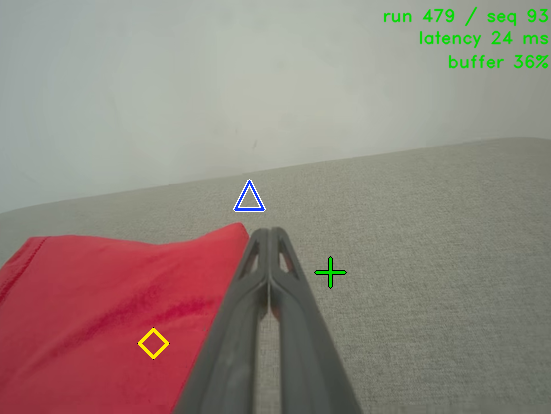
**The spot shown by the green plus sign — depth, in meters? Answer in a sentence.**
It's about 0.214 m away.

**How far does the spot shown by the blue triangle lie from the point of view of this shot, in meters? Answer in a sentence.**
The depth is 0.358 m.

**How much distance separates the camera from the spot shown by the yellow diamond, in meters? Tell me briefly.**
Estimated at 0.170 m.

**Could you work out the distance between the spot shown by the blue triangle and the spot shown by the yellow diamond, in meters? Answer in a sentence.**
It's about 0.218 m.

